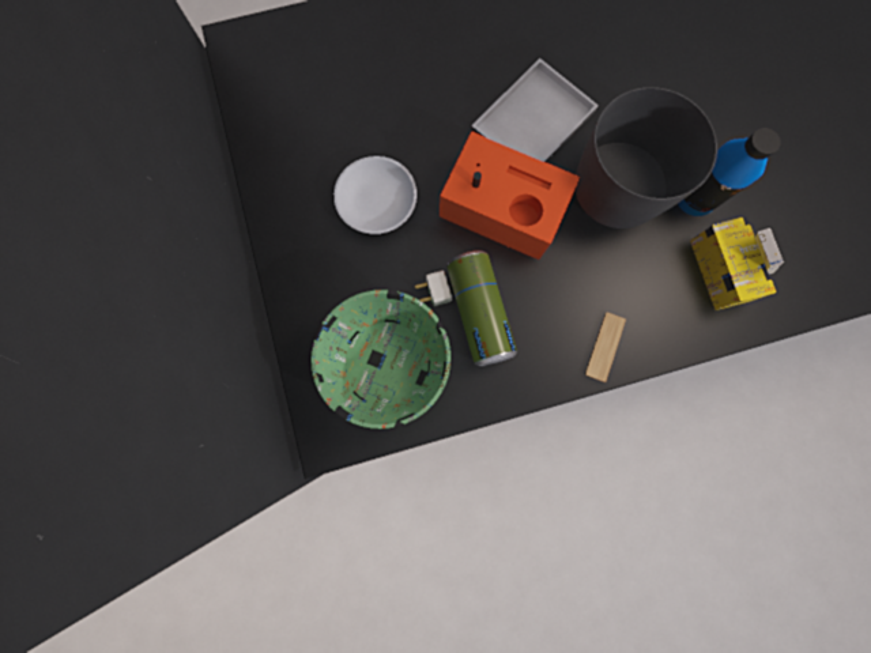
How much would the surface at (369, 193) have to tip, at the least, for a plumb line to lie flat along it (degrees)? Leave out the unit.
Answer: 90
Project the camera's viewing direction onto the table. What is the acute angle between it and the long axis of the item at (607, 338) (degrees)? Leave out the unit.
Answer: 19
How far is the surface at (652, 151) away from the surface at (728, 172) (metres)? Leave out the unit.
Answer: 0.122
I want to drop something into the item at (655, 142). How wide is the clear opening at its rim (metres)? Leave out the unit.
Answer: 0.136
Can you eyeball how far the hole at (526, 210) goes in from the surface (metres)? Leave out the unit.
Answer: 0.027
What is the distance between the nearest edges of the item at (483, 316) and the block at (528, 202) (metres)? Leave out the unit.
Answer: 0.032
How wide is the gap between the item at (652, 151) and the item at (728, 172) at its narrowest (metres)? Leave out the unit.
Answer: 0.008
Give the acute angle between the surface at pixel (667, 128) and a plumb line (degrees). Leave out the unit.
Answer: 5
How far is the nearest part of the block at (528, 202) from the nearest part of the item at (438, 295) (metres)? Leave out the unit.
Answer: 0.073
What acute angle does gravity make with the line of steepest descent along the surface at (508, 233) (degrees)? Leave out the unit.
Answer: 1
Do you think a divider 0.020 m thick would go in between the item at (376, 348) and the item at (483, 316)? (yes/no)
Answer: yes
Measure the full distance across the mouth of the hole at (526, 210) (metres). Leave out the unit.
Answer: 0.041
